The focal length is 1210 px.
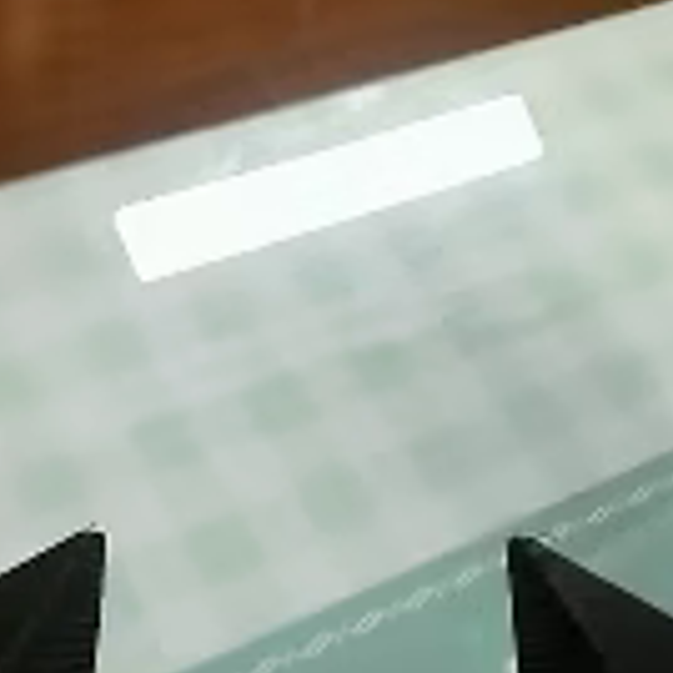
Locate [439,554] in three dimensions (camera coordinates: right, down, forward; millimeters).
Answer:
(62, 132, 724)

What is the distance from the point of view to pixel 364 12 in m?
0.995

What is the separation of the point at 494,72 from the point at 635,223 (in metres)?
0.174

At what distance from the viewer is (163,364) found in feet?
2.516

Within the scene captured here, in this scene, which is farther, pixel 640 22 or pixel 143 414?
pixel 640 22

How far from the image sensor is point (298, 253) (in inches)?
33.03

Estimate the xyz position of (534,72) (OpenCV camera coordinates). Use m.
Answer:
(0.160, -0.213, 0.989)

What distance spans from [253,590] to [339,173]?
336mm

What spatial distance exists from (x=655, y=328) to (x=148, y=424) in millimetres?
364

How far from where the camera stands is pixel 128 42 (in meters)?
0.926

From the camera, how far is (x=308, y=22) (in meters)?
0.977

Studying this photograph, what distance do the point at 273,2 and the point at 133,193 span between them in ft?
0.782

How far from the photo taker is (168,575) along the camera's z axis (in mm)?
685

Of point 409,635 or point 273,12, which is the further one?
point 273,12

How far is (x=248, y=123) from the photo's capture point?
0.902 metres

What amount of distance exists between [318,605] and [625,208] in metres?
0.408

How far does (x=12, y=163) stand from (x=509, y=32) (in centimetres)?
42.7

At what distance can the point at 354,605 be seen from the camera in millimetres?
695

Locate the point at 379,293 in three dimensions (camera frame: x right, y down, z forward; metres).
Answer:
(0.029, -0.029, 0.831)

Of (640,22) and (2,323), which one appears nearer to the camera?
(2,323)

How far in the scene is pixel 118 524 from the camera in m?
0.698
